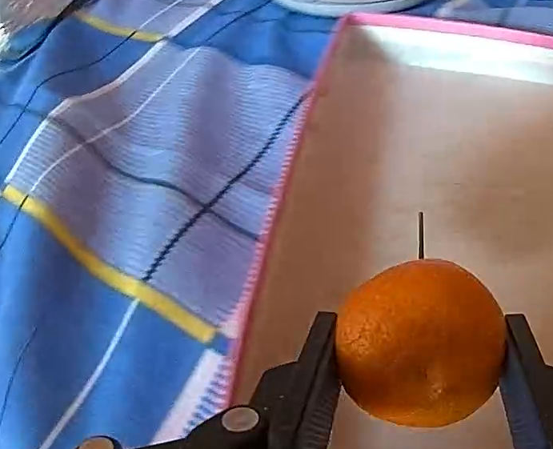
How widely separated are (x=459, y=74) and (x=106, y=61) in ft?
0.783

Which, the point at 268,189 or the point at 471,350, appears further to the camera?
the point at 268,189

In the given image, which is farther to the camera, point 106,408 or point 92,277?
point 92,277

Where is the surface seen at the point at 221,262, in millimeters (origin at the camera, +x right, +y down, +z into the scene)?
(-22, 15, 192)

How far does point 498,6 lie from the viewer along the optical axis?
0.301 metres

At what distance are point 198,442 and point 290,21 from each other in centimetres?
29.5

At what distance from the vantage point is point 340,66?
0.824ft

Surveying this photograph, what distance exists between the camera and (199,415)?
154mm

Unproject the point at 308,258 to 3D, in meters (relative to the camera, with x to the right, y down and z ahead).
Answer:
(0.012, 0.013, 0.184)

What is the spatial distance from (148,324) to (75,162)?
10.7 centimetres

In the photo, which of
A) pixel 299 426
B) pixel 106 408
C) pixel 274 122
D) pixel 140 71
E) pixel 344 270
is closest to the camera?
pixel 299 426

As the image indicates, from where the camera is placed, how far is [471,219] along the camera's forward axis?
193 millimetres

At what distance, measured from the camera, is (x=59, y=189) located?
0.226 m

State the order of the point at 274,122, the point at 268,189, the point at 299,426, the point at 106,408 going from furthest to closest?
the point at 274,122 → the point at 268,189 → the point at 106,408 → the point at 299,426

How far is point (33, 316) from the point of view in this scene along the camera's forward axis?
185 mm

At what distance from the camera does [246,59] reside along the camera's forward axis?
0.290 m

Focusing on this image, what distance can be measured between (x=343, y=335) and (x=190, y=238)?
10.9cm

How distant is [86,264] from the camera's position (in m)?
0.200

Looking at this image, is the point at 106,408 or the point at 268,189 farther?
the point at 268,189

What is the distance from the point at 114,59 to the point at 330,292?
0.242m

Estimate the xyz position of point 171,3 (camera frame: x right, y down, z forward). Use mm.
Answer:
(-92, -170, 360)

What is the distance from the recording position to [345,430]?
0.146m

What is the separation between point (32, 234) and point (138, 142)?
7.5 cm
